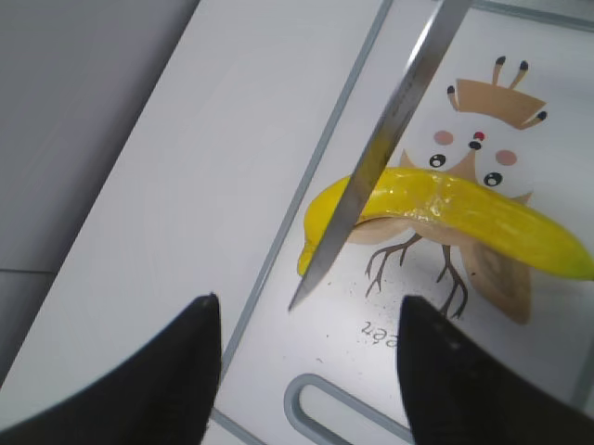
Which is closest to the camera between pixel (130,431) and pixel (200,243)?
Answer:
pixel (130,431)
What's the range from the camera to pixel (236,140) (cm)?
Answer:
39.0 centimetres
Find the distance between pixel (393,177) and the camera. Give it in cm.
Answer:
29.7 centimetres
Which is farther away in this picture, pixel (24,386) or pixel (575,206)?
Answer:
pixel (24,386)
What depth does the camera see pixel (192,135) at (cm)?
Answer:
40.6 centimetres
